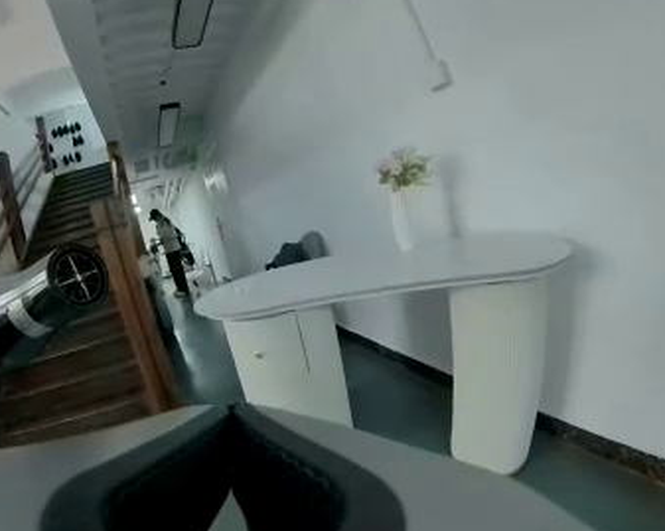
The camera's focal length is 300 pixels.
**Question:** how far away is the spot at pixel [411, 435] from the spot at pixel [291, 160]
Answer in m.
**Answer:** That's roughly 1.804 metres.

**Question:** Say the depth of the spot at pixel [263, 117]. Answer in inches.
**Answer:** The spot at pixel [263, 117] sits about 85.9 inches away.

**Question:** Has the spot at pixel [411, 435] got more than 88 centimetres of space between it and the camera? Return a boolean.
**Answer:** true

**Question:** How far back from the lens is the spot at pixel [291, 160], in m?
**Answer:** It's about 2.071 metres away.

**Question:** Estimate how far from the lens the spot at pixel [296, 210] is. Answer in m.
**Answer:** Depth: 2.217 metres.

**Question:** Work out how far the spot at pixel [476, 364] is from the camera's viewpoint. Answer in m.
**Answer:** It's 0.932 metres away.

